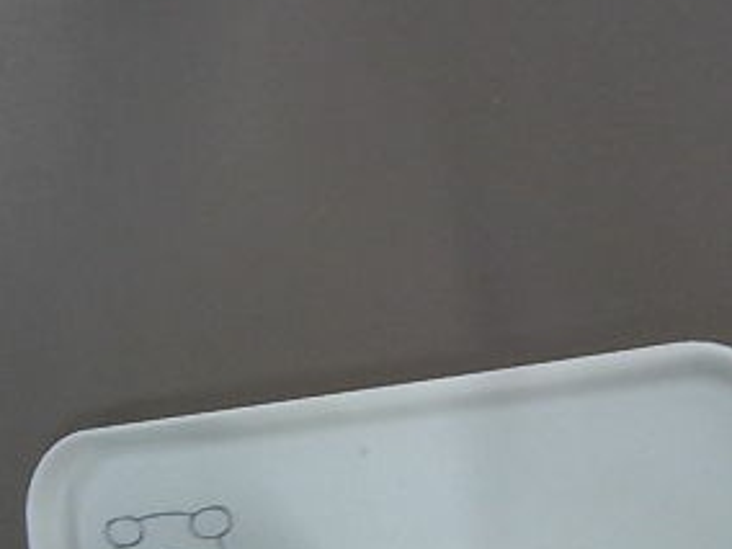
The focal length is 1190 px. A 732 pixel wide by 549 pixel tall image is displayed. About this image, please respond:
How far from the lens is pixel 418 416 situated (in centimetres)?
42.1

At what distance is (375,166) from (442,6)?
62 mm

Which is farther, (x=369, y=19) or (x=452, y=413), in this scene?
(x=369, y=19)

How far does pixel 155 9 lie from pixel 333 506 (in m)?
0.210

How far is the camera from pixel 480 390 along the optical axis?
409 mm

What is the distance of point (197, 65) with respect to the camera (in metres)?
0.478

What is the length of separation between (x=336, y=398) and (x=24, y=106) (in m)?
0.194

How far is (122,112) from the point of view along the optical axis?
494mm

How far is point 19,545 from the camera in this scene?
0.505m

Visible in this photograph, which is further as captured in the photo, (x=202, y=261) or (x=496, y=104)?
(x=202, y=261)

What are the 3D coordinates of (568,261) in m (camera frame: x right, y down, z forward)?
(0.069, -0.004, 0.401)

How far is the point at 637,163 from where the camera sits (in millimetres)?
392

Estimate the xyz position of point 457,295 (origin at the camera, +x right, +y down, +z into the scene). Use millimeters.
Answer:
(32, 7, 420)

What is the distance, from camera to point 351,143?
44.3 cm

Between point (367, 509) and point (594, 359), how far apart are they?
0.102m

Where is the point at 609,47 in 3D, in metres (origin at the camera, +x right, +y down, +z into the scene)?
(0.082, -0.076, 0.399)

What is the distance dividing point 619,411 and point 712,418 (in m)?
0.031

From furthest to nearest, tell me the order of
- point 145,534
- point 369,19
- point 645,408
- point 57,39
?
point 57,39, point 145,534, point 369,19, point 645,408

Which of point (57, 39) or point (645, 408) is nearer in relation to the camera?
point (645, 408)

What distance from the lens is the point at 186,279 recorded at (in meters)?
0.474

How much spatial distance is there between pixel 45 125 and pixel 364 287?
0.546ft

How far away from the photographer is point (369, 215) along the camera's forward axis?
43.8 cm

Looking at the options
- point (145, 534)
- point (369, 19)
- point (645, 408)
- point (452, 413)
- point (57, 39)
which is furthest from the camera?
point (57, 39)
